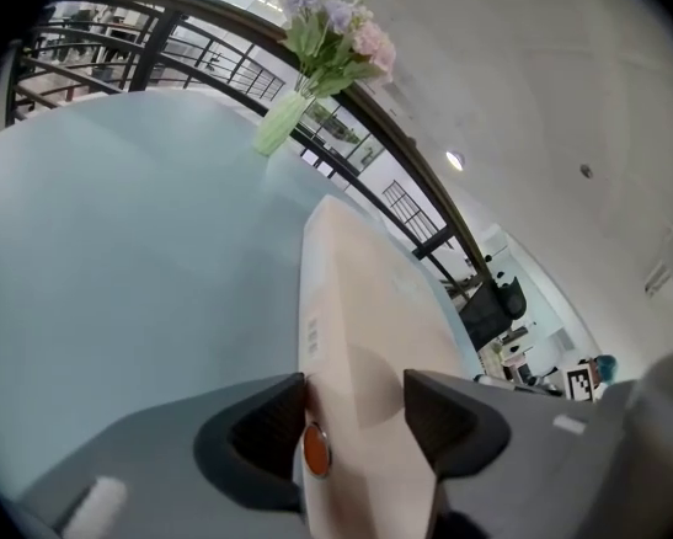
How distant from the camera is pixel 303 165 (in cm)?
43.9

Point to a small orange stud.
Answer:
(316, 451)

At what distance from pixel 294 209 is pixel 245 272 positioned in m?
0.15

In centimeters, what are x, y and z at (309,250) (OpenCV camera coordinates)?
(-2.9, -2.0, 19.5)

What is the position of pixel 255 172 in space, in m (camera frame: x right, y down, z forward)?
(-0.125, -0.149, 0.260)

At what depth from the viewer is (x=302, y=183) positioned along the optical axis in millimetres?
357

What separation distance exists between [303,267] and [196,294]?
10.3 centimetres

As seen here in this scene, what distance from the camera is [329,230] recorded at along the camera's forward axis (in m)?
0.14

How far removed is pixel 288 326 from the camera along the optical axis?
146 mm

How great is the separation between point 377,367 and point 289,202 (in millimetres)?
258

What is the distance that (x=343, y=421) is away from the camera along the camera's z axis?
0.07 metres

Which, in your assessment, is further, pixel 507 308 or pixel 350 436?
pixel 507 308

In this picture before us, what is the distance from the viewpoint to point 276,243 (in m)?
0.20

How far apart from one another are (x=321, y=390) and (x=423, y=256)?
90.8 cm

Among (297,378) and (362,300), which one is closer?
(297,378)

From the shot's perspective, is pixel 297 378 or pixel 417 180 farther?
pixel 417 180

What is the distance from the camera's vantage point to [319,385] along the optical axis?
3.64 inches

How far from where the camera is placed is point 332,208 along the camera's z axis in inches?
6.36
